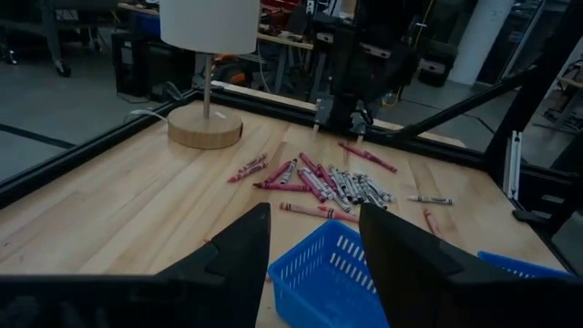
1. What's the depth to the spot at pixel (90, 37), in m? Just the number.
3.654
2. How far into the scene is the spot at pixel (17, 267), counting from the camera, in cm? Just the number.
27.7
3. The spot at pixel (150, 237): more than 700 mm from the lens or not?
No.
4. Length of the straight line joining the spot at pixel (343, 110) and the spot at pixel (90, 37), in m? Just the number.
4.255
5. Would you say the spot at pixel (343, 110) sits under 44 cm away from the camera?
No.
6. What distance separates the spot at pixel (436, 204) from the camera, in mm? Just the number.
519
